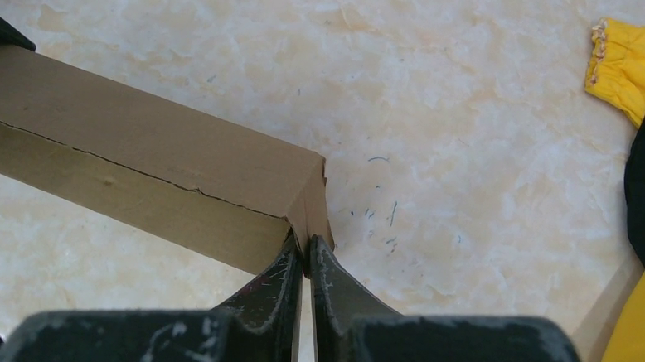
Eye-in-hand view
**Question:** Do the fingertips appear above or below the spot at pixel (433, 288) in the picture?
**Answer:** The fingertips appear above the spot at pixel (433, 288) in the picture.

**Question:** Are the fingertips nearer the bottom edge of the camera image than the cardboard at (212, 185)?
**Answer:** Yes.

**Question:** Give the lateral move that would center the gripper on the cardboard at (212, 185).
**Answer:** Roughly 35 millimetres to the left for the cardboard at (212, 185).

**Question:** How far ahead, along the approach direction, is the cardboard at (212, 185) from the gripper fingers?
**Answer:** About 8 millimetres.

